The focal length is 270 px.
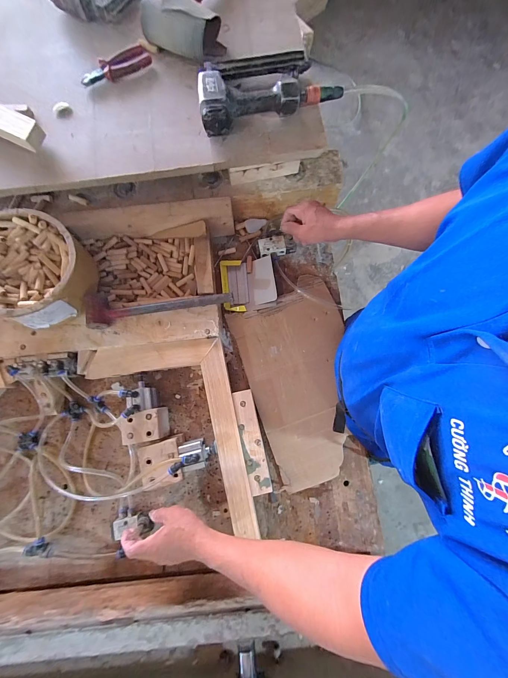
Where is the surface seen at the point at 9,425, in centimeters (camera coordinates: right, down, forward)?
(-54.8, 19.4, 59.9)

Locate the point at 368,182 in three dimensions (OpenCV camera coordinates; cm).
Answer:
(70.4, -96.6, 165.1)

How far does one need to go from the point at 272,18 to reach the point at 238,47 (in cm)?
10.8

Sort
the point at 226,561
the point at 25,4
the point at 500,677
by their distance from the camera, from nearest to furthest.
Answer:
1. the point at 500,677
2. the point at 226,561
3. the point at 25,4

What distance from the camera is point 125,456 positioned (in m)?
0.604

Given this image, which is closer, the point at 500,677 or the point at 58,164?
the point at 500,677

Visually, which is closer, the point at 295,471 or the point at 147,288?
the point at 295,471

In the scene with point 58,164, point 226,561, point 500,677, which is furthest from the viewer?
point 58,164

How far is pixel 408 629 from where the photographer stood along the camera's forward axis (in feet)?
0.709

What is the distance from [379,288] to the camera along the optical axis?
1.497 metres

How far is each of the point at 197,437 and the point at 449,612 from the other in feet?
1.618

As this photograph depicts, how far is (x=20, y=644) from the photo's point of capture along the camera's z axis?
452 mm

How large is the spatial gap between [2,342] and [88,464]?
1.084ft

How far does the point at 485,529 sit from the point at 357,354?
243mm

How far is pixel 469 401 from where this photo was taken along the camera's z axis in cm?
20.4

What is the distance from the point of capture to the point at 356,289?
1515 millimetres

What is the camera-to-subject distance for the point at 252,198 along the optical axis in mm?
632

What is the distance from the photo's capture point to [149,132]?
1.836 feet

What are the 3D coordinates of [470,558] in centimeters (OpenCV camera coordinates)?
(16.5, 16.7, 20.4)

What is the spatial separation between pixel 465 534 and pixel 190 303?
53.6 centimetres

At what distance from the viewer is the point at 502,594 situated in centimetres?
17.7

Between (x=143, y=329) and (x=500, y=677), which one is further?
(x=143, y=329)

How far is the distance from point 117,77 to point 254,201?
382 millimetres
